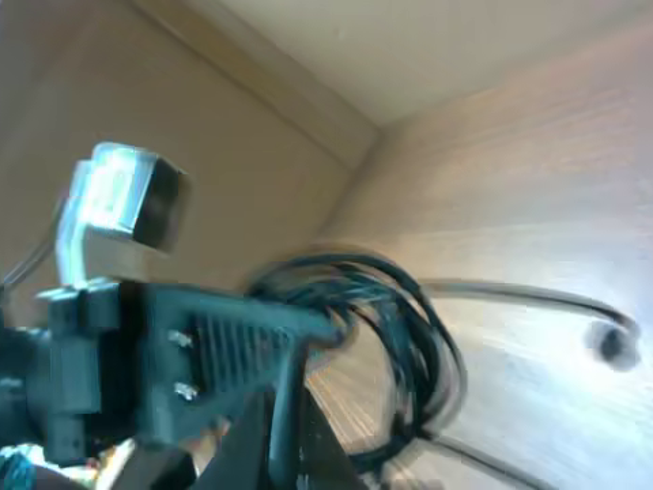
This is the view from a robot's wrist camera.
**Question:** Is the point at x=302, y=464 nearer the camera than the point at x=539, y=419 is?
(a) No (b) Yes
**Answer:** b

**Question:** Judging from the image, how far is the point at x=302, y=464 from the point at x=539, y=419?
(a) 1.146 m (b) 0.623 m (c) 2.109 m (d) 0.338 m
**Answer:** d

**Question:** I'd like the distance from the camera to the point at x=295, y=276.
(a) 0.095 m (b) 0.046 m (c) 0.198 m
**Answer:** c

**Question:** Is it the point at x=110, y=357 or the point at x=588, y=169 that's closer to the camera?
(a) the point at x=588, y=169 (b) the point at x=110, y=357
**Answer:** b

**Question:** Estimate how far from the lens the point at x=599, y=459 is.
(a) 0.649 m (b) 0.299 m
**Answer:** b

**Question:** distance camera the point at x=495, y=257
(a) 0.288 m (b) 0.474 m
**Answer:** b

